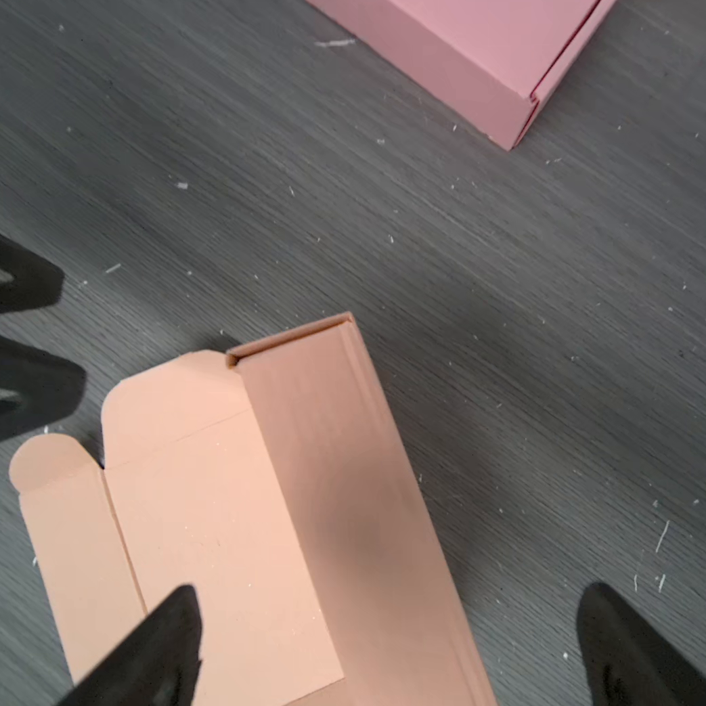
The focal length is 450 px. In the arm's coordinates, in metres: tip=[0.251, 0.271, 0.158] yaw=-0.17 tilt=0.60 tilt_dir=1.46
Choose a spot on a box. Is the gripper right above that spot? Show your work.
Box: at (254, 497)
Where the gripper would land: (394, 544)
Gap right in the image ≈ -0.076 m
Gap up in the image ≈ -0.004 m
Image right, in the arm's axes = (cos(yaw), sin(yaw)) = (cos(-0.17), sin(-0.17)) = (0.986, -0.169)
Image up, in the arm's axes = (-sin(yaw), cos(yaw)) = (0.169, 0.986)
Move = gap right × image right + gap up × image up = -0.076 × (0.986, -0.169) + (-0.004) × (0.169, 0.986) = (-0.076, 0.009) m
Target = tip + move = (0.251, 0.271) + (-0.076, 0.009) = (0.175, 0.280) m
Length of the move = √((-0.076)² + 0.009²) = 0.077 m
Lined up (within 0.02 m)? 0.077 ≥ 0.02, so no
